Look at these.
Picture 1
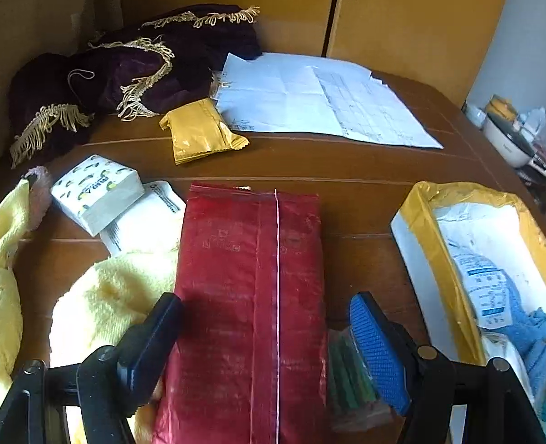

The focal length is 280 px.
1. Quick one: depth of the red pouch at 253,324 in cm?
12.0
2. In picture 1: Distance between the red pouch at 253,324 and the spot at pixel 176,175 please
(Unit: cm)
15.8
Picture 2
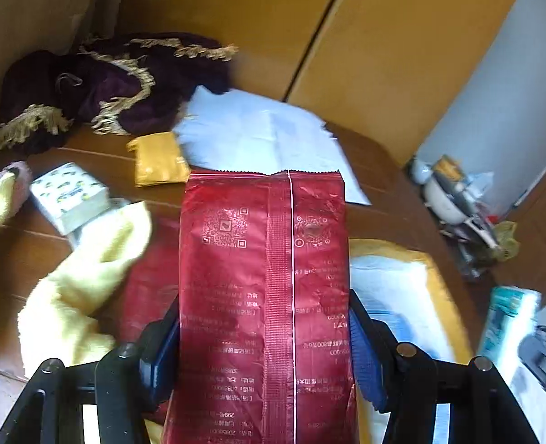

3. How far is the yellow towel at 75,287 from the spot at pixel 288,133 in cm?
41.5
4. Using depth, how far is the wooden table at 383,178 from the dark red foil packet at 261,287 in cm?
49.6
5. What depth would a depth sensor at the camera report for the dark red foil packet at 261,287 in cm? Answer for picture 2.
10.5
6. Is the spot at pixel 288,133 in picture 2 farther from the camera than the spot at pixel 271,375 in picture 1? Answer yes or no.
Yes.
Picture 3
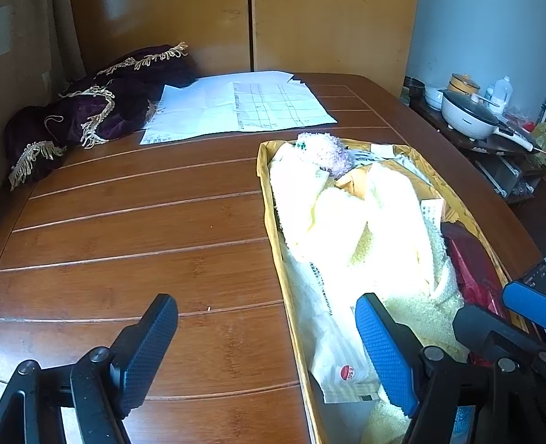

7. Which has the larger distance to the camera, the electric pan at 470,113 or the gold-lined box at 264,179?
electric pan
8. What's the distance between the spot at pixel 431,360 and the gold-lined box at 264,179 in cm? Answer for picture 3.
18.6
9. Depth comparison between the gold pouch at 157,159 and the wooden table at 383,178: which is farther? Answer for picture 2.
wooden table
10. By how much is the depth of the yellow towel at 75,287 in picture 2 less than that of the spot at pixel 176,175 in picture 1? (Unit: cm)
8.4
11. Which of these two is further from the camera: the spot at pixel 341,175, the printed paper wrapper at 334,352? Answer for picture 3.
spot at pixel 341,175
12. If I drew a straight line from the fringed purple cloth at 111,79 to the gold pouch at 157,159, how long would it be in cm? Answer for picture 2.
14.5
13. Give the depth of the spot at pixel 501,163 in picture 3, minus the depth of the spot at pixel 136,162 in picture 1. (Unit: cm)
99.9
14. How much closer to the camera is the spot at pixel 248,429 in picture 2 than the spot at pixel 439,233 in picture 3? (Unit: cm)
5.4
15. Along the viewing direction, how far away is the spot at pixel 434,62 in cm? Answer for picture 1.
49.3
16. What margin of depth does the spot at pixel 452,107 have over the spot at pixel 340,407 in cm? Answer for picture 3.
74.4
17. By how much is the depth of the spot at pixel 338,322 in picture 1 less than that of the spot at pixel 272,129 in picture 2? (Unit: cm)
28.9
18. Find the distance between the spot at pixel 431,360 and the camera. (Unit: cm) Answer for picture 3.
6.9
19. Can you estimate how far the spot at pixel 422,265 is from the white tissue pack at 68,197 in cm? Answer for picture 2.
39.8
